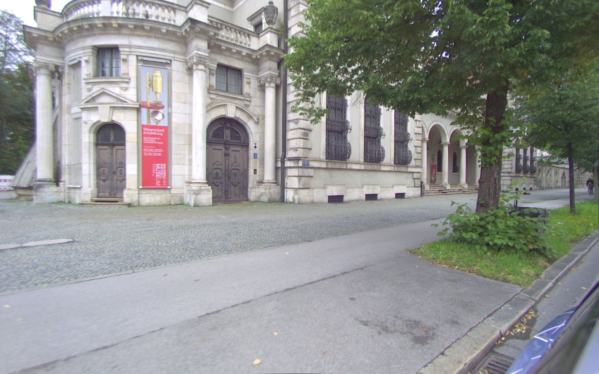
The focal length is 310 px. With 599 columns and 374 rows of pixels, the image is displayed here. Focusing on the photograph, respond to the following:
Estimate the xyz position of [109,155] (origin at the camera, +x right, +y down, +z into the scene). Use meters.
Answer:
(-7.72, -1.12, 12.89)

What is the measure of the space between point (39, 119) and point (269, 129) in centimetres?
997

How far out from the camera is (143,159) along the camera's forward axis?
1266 centimetres

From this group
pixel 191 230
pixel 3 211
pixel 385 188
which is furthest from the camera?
pixel 385 188

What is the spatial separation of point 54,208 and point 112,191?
2.02m

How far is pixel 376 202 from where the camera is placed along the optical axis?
16.6 meters

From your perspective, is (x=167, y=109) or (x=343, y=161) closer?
(x=167, y=109)

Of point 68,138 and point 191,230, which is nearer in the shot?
point 191,230

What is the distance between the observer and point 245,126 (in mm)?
15477

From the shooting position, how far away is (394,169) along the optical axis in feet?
63.7

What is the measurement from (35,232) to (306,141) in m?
10.4

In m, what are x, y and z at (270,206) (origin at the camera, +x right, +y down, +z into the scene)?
(-1.06, 0.97, 13.34)

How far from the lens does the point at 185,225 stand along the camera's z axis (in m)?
8.71

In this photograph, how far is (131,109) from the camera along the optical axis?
12.6 metres

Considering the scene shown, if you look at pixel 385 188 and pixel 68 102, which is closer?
pixel 68 102

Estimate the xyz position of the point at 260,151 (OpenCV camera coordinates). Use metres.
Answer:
(-1.79, -1.55, 15.79)

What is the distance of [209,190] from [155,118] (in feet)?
11.8

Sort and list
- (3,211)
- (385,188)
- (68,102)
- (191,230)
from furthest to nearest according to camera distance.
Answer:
(385,188) > (68,102) > (3,211) > (191,230)

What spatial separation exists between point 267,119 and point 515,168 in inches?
1299

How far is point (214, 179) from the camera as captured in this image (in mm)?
14667

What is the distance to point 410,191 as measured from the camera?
20.6 m

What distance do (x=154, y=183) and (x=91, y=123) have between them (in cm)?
345

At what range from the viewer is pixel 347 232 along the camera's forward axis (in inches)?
310
